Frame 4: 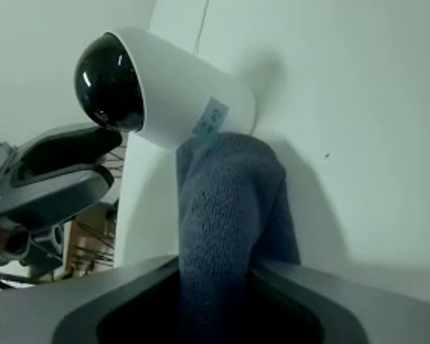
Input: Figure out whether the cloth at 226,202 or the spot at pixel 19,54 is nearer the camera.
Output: cloth at 226,202
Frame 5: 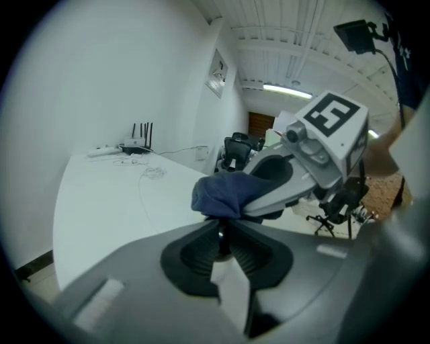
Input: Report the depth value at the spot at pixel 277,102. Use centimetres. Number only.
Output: 268.3
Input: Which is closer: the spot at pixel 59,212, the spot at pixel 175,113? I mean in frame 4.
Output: spot at pixel 175,113
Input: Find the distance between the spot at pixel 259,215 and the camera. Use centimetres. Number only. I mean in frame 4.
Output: 10.9
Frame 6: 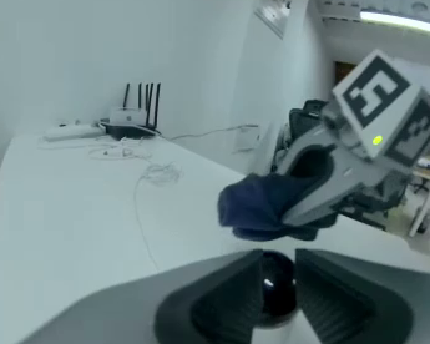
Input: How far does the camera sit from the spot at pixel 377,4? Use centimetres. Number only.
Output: 139.9
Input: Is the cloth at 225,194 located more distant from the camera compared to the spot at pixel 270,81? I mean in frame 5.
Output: Nope.
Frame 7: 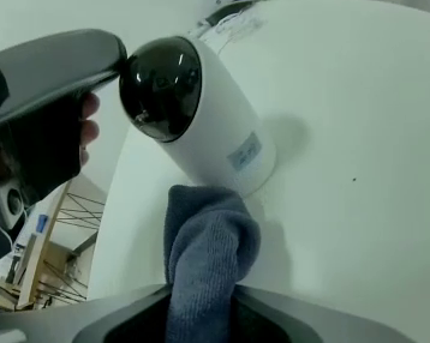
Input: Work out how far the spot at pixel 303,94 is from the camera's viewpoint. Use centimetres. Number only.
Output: 16.6
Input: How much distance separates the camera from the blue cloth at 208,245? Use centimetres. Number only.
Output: 9.3
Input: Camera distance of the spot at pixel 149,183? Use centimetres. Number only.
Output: 23.4
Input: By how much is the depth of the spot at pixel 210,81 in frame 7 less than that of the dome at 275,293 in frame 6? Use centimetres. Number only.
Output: 2.2
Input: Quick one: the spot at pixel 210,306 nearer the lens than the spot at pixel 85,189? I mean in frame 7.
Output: Yep.
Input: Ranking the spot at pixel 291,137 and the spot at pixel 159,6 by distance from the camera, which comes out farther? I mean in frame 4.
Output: spot at pixel 159,6
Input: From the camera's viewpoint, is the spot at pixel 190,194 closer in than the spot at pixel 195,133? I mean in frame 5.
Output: Yep.
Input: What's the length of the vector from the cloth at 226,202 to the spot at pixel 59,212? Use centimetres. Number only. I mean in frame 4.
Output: 12.5
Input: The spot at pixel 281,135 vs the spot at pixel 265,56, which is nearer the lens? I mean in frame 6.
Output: spot at pixel 265,56
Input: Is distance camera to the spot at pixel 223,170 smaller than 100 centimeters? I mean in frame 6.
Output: Yep.
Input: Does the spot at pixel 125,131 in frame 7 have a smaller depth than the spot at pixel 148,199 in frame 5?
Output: Nope.
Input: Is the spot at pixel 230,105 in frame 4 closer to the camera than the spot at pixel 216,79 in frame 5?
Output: Yep.
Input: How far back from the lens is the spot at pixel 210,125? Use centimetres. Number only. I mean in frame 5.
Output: 142.2
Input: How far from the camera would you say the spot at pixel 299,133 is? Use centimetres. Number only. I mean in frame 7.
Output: 14.2
